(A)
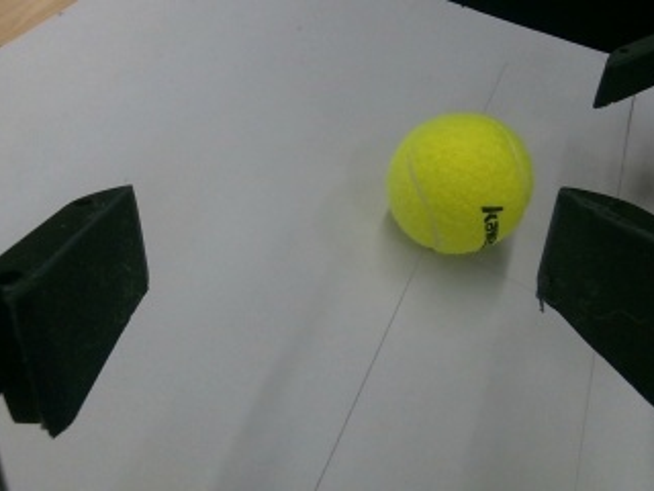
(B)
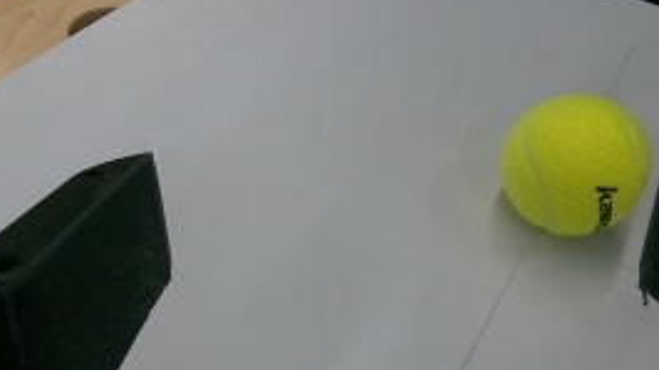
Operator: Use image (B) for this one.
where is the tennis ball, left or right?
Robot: right
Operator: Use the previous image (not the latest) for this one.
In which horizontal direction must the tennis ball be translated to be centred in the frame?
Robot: left
